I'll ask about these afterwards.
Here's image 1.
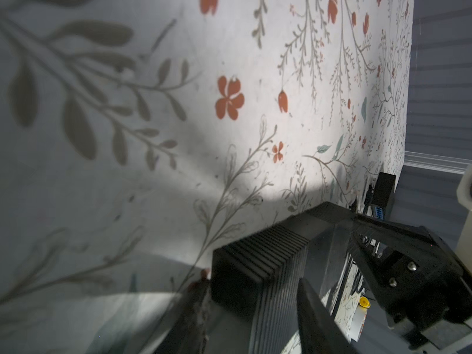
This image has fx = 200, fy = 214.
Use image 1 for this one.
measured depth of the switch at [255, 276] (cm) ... 8.5
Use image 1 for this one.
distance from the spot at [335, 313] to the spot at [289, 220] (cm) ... 33.1
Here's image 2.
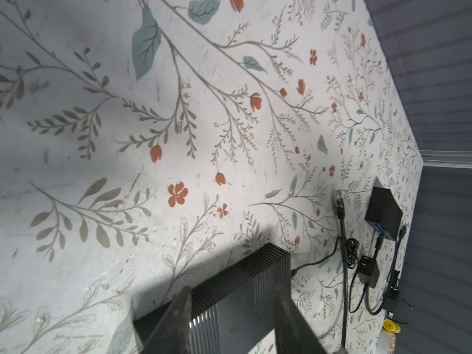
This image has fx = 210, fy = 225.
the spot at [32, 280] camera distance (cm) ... 10.5
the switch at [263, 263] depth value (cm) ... 19.4
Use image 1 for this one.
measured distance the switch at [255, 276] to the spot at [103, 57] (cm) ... 8.6
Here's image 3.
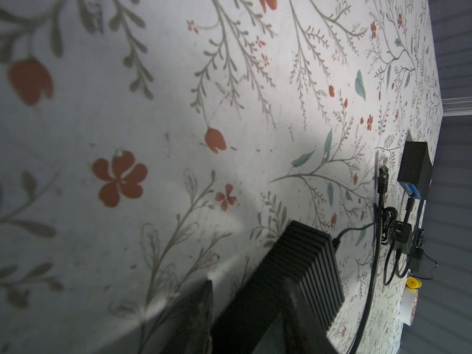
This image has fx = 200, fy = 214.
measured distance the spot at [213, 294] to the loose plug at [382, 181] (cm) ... 25.0
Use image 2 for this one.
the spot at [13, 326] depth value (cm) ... 10.2
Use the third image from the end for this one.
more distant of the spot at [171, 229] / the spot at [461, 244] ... spot at [461, 244]
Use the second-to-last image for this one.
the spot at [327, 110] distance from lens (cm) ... 28.0
